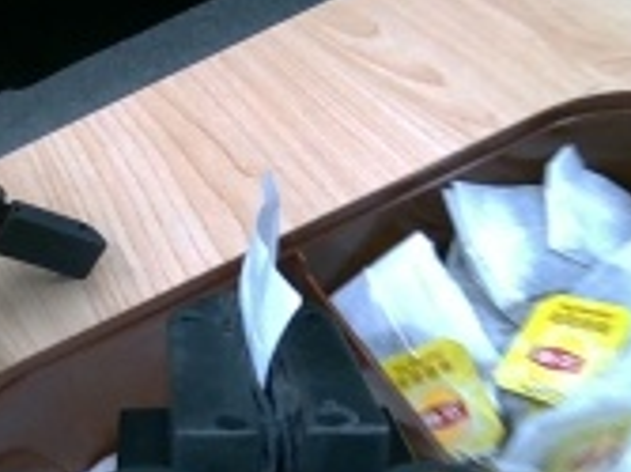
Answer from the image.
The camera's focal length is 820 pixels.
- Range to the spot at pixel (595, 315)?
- 22.7 cm
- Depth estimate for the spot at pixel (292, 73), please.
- 39.6 cm
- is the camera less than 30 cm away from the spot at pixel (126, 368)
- yes
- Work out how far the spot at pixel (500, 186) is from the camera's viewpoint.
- 26.4 cm
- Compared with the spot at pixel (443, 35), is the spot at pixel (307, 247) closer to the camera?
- yes
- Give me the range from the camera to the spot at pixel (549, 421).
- 20.1 cm
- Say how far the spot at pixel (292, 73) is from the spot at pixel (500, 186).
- 16.0 cm
